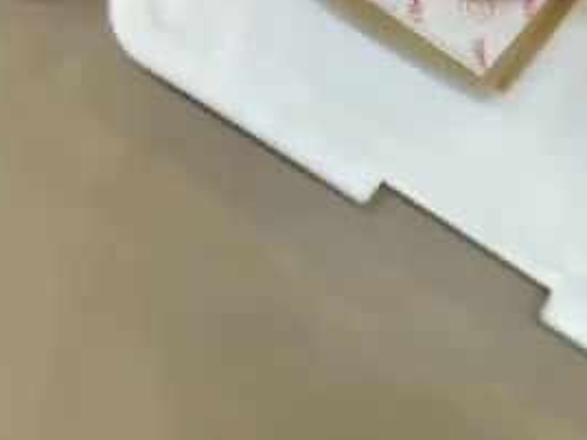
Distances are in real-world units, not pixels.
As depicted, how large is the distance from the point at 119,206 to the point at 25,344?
3.53 inches

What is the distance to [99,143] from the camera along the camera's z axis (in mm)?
420

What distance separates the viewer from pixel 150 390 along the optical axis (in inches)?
15.67

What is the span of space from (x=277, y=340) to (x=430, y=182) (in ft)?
0.358

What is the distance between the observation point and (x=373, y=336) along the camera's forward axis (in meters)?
0.389

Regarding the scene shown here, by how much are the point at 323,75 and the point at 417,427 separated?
0.184m

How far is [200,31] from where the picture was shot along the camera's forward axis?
0.409 meters

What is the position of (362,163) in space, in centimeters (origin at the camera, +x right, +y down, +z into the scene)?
(3.2, -2.7, 37.6)

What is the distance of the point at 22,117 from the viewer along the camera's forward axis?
428mm

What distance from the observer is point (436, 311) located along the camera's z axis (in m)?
0.387

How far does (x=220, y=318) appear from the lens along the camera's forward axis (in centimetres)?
39.9

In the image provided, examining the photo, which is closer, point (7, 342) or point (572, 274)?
point (572, 274)

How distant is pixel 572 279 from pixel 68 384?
26.5cm

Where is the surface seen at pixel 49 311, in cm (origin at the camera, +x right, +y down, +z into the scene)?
(-13.2, 4.6, 41.0)

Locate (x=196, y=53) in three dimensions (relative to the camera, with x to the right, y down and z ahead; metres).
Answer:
(-0.052, -0.086, 0.405)

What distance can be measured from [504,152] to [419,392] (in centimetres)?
12.8

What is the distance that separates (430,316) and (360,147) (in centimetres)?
9.1

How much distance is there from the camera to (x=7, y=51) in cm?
43.5

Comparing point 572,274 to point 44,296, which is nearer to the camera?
point 572,274

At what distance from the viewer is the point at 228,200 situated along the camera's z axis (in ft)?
1.336
